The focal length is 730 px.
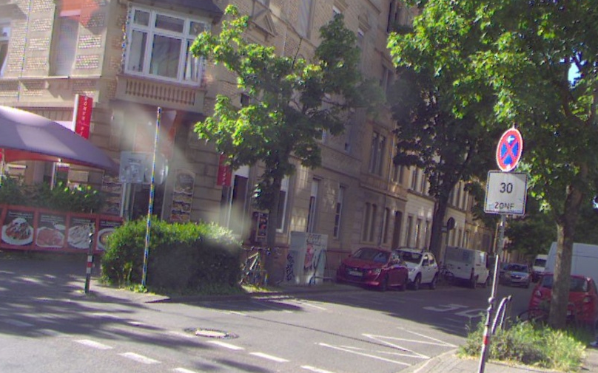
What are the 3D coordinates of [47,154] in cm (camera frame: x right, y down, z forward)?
(-657, -81, 1932)

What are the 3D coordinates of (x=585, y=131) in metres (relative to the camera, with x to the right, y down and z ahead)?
(4.85, -0.90, 12.35)

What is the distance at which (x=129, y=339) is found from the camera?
8.80 metres

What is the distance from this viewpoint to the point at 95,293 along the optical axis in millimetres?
13014

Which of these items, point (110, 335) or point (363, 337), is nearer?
point (110, 335)

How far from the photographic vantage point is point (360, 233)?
36.7 m

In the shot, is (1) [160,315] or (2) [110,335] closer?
(2) [110,335]

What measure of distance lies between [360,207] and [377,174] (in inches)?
120

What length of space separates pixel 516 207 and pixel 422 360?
2.58 meters

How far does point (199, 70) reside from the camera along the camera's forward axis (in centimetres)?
2251

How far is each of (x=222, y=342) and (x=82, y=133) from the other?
46.3 feet

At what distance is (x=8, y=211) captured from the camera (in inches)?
662

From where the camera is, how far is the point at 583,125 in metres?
14.1

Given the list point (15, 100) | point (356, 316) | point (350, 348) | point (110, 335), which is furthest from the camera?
point (15, 100)

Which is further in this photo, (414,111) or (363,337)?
(414,111)

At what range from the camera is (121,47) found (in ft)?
74.4

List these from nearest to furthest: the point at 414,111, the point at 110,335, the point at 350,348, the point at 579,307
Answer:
the point at 110,335, the point at 350,348, the point at 579,307, the point at 414,111

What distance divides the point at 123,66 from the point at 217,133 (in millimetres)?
4690

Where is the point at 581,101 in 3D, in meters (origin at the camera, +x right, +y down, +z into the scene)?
(5.53, -1.60, 14.33)

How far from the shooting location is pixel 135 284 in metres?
14.1

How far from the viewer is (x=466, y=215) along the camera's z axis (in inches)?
2282

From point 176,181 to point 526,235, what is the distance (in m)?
48.4

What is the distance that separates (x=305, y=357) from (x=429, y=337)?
16.0 feet
